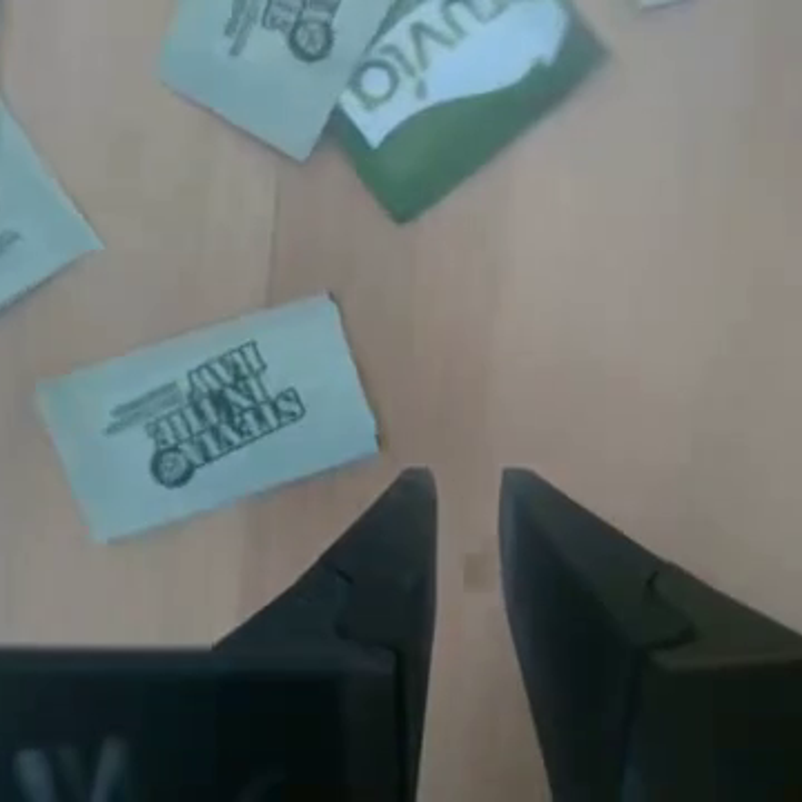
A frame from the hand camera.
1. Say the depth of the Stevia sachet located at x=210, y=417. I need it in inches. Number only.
5.8
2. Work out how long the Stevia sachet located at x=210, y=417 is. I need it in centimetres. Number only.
6.1
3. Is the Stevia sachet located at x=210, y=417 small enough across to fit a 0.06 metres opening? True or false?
True.
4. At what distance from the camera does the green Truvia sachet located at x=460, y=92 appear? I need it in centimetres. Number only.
14.1
